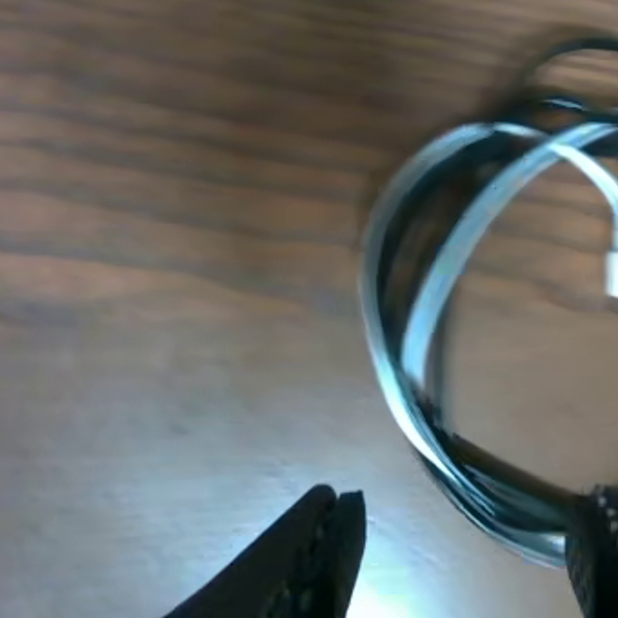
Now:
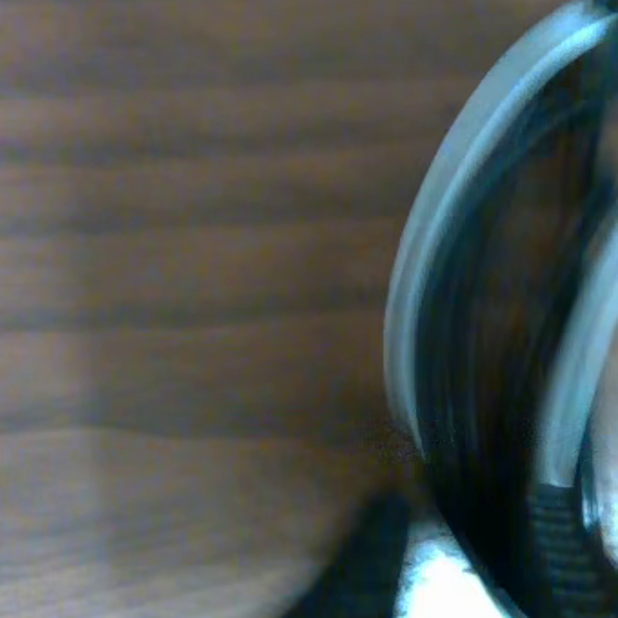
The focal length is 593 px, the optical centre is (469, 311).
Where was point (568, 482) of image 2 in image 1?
[430, 358]
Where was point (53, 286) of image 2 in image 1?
[197, 209]
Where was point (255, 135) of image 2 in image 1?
[311, 161]
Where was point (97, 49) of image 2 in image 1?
[248, 108]
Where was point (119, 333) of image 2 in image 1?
[223, 238]
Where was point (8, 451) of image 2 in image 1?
[150, 286]
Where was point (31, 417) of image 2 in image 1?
[167, 270]
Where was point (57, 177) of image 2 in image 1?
[214, 159]
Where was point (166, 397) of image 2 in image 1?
[237, 275]
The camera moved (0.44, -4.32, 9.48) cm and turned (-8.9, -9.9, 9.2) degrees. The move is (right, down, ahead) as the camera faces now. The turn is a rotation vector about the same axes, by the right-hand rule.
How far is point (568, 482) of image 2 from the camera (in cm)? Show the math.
Same point in image 1: (430, 358)
Lens distortion: small
With the camera's turn undone = (430, 358) rotated by (8.9, 9.9, -9.2) degrees = (533, 263)
Shift in y = 263 - 482 = -219 px
Pixels from centre = 263 - 311 = -48 px
Depth = (focal length · move down - pixels from centre · move ahead) / shift = (593 · (-4.32) - (-48) · 9.48) / (-219) = (-2561.76 - (-455.04)) / (-219) = -2106.72 / (-219) = 9.6 cm
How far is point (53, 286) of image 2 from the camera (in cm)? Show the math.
Same point in image 1: (197, 209)
Lens distortion: small
With the camera's turn undone = (197, 209) rotated by (8.9, 9.9, -9.2) degrees = (287, 157)
Shift in x = 287 - 53 = 234 px
Pixels from centre = 287 - 469 = -182 px
Depth = (focal length · move right - pixels from centre · move ahead) / shift = (593 · 0.44 - (-182) · 9.48) / 234 = (260.92 - (-1725.36)) / 234 = 1986.28 / 234 = 8.5 cm
